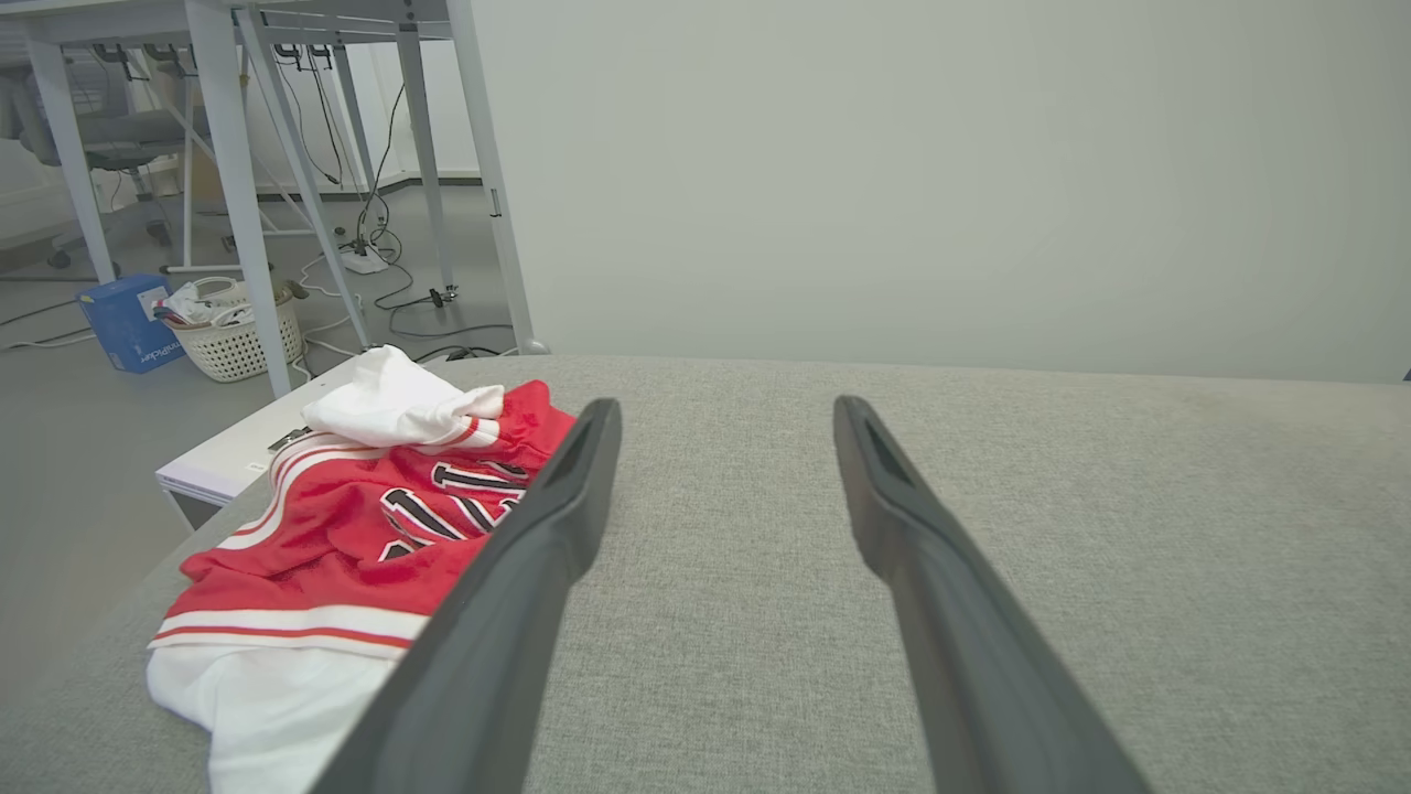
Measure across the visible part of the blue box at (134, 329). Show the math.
Physical span ≈ 22.0 cm
Endpoints: (118, 280), (148, 370)
Apparent span = sqrt((148 - 118)^2 + (370 - 280)^2) = 95 px
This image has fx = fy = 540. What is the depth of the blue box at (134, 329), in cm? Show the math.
Depth = focal length * physical span / apparent span = 540 * 22.0 / 95 = 125.1 cm
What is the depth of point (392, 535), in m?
0.26
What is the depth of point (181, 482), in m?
0.64
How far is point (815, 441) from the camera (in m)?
0.36
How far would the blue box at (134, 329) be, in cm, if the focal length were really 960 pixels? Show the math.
Depth = focal length * physical span / apparent span = 960 * 22.0 / 95 = 222.3 cm
